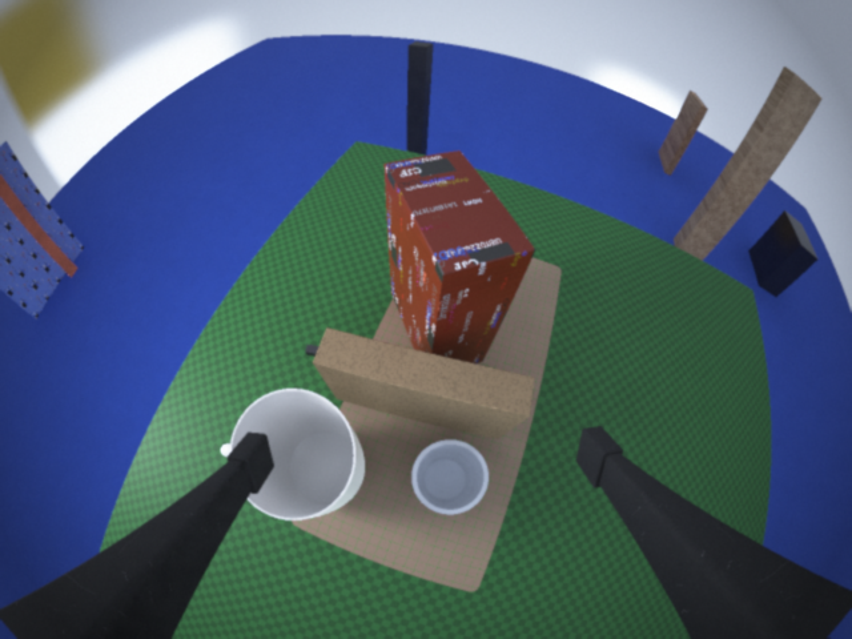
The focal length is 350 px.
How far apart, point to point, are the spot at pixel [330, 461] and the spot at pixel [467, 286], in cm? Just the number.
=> 23
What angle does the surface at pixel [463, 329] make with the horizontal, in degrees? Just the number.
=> 90
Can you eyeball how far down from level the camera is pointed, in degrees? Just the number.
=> 61
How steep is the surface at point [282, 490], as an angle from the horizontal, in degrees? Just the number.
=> 84
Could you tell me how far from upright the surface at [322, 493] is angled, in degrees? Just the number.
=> 90
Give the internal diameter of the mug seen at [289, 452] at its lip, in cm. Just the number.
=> 9
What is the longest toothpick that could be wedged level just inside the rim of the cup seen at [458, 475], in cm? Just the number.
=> 6
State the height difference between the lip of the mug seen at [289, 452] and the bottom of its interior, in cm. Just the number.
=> 12
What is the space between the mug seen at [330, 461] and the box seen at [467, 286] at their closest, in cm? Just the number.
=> 9
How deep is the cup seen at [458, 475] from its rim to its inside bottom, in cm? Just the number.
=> 5
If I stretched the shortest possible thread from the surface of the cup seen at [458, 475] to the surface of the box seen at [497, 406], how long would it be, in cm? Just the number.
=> 2
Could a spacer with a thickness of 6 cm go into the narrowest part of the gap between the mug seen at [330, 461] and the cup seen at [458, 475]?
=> No.
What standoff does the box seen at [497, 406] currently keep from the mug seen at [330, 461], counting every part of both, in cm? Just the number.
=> 3
